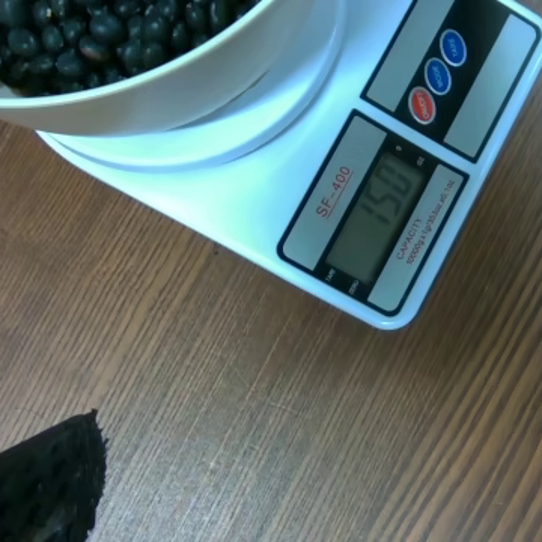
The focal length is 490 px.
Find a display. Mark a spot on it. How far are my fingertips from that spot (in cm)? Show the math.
Where the fingertips would meet: pixel (338, 445), depth ≈ 9.5 cm
Display: pixel (387, 200), depth ≈ 20.1 cm
Forward = object depth - fingertip depth = 20.1 - 9.5 = 10.6 cm
Right of the fingertips ≈ 1.9 cm
Down from the fingertips ≈ -6.3 cm
Total distance = √(forward² + right² + down²) = √(10.6² + 1.9² + (-6.3)²) = 12.5 cm
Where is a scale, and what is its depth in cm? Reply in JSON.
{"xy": [327, 175], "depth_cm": 19.8}
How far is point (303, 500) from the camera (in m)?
0.209
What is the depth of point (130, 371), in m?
0.213
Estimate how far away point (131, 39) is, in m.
0.166
